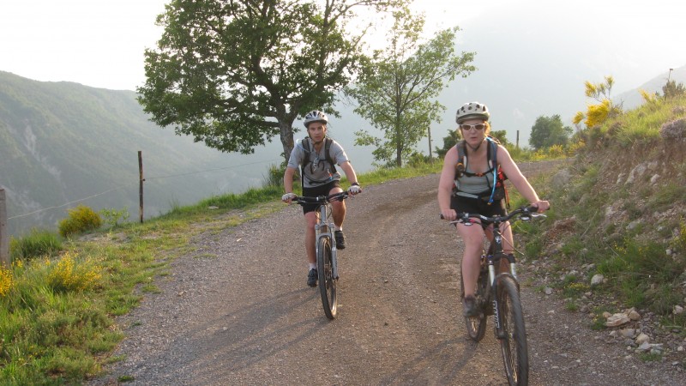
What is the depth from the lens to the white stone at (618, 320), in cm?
488.3
